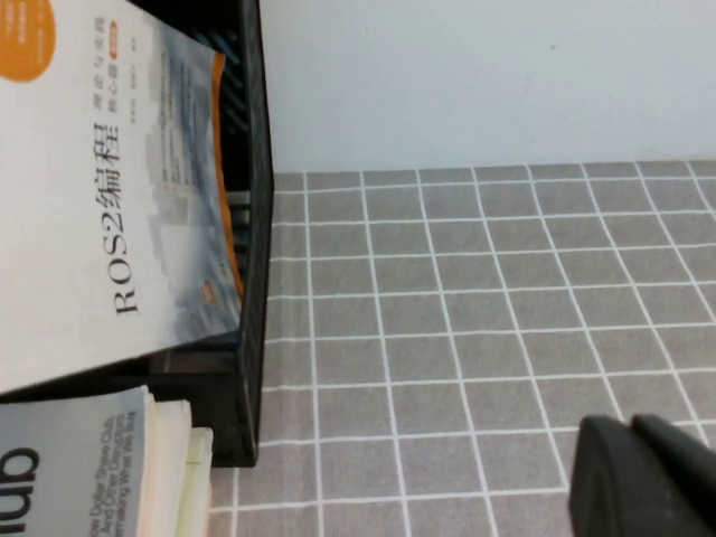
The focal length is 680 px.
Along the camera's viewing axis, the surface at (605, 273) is 52 cm out.
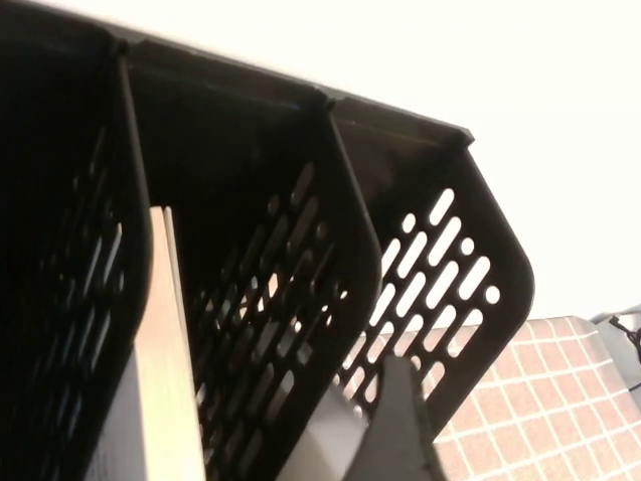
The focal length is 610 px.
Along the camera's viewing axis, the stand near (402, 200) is 31 cm out.
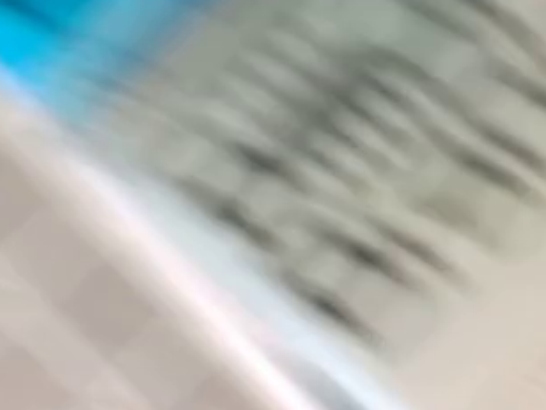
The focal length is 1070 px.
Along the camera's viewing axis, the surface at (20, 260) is 31 cm out.
